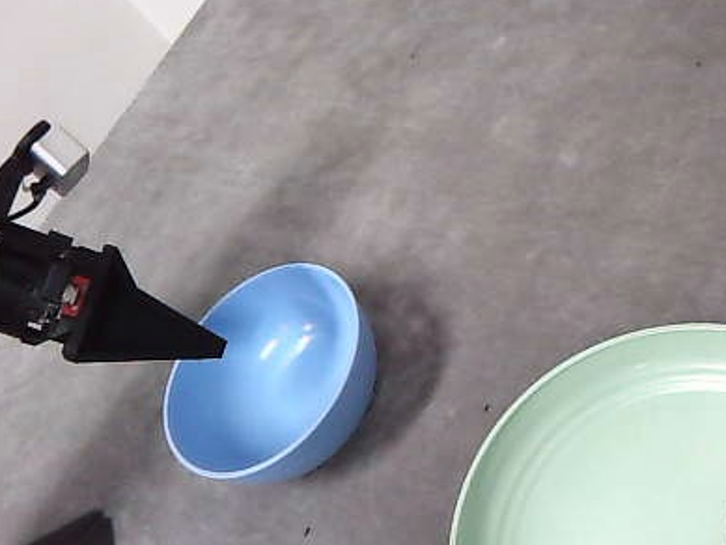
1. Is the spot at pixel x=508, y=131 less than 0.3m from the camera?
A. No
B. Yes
A. No
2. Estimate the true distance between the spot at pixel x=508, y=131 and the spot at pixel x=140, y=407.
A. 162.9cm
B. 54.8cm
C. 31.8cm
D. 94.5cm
C. 31.8cm
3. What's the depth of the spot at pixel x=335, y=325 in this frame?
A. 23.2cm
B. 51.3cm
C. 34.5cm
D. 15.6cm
B. 51.3cm
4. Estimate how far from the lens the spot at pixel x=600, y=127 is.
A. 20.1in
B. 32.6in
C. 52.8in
A. 20.1in
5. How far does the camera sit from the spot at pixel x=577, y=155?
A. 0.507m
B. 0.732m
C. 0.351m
A. 0.507m
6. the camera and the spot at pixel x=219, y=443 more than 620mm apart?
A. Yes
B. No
B. No
